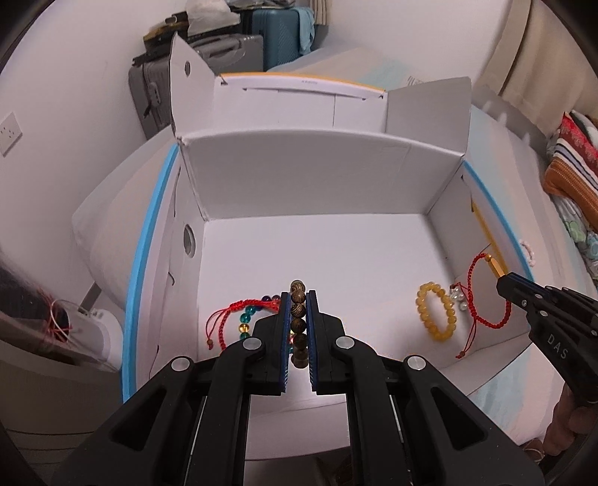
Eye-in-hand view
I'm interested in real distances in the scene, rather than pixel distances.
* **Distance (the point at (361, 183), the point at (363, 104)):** 25 cm.
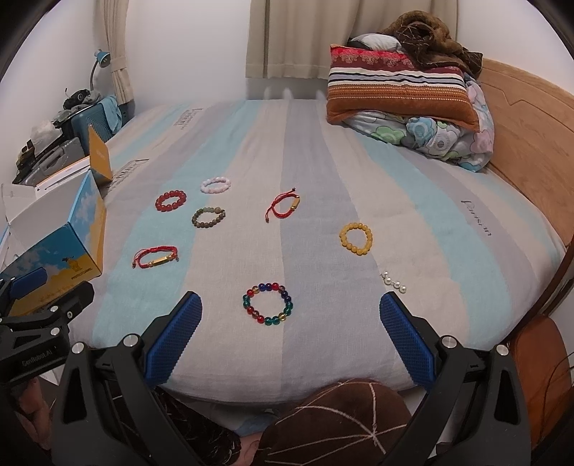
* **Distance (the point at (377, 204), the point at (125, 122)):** 158 cm.
